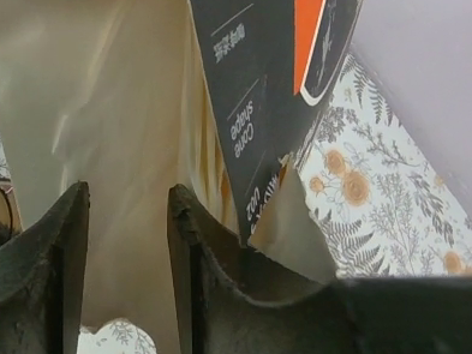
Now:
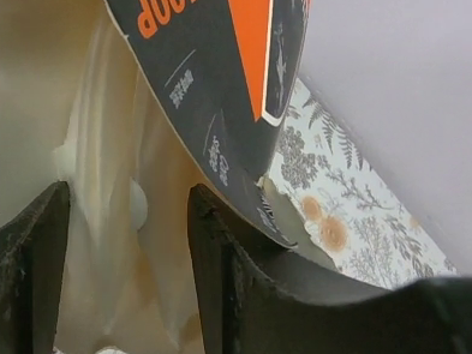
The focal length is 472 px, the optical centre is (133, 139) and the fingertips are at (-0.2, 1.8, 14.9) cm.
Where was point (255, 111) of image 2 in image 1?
[295, 84]
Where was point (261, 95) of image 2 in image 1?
[303, 69]
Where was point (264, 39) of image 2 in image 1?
[318, 9]
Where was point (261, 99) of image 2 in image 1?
[303, 73]
